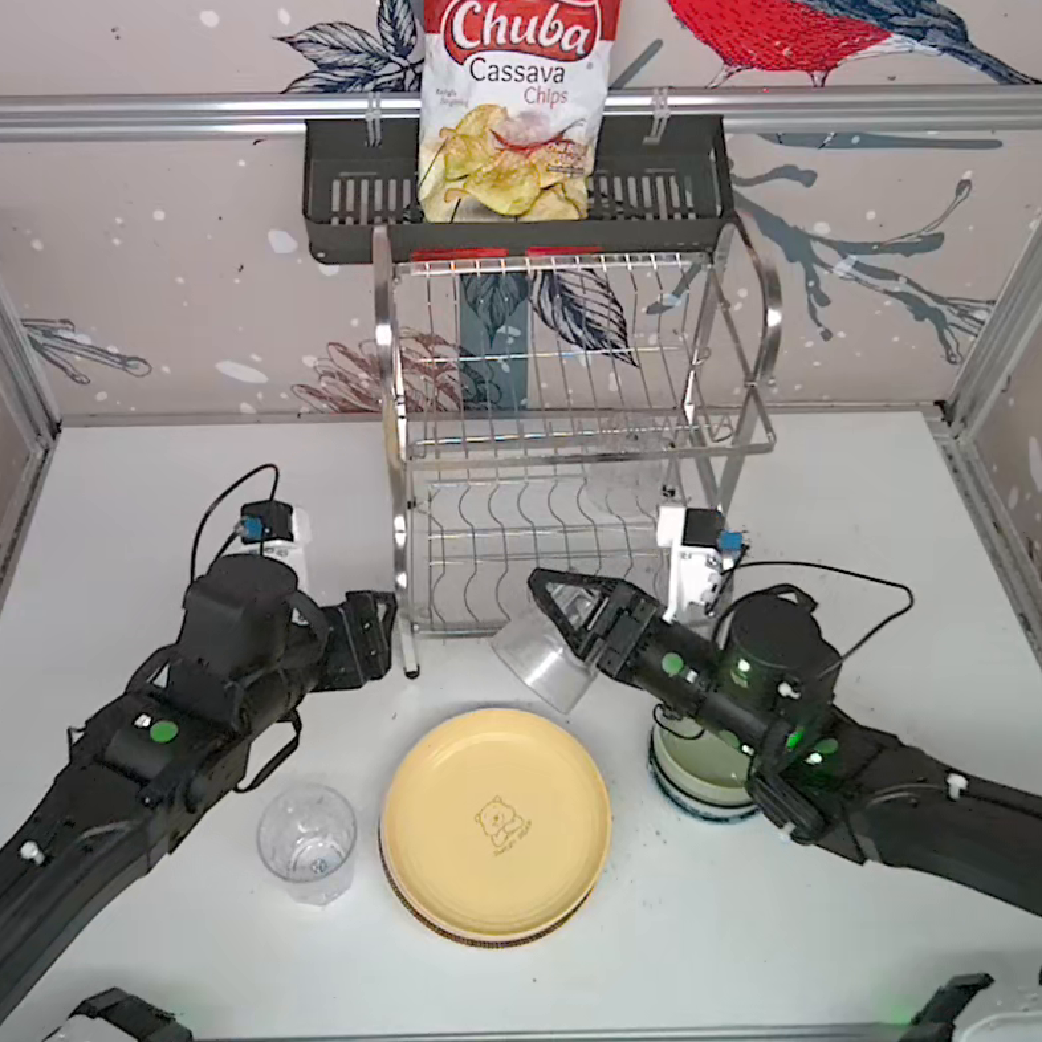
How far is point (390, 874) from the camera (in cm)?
82.4
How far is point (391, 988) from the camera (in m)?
0.81
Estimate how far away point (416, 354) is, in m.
1.22
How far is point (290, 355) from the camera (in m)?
1.22
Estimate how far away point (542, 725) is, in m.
0.89
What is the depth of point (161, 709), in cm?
58.4
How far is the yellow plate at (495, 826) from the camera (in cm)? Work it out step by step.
Edge pixels: (377, 826), (613, 826)
True size ≈ 20.8 cm
Size in the image = 613 − 377 = 236 px
Focal length ≈ 960 px
Distance from the camera = focal length × true size / size in the image = 960 × 20.8 / 236 = 84.6 cm
